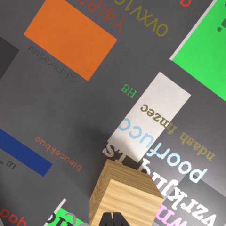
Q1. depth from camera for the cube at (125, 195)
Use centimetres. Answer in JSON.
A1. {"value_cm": 17.6}

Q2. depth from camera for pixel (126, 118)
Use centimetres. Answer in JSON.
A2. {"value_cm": 20.8}

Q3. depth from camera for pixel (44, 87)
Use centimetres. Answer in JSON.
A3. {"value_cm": 19.8}

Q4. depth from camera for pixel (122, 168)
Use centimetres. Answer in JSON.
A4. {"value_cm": 20.4}

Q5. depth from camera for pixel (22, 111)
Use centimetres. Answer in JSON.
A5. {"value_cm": 19.9}

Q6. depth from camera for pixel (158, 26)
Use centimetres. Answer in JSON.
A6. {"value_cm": 19.8}

